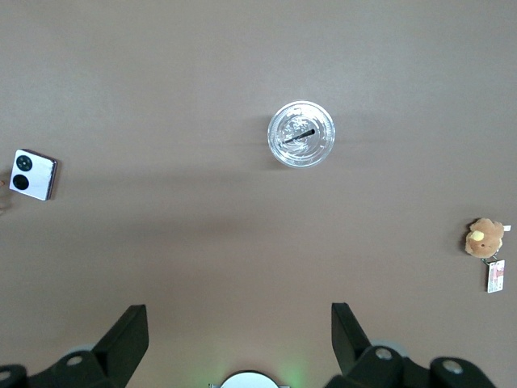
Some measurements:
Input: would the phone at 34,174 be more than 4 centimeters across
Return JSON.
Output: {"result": true}
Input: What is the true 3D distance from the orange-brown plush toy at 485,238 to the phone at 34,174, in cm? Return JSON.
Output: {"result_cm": 88.4}
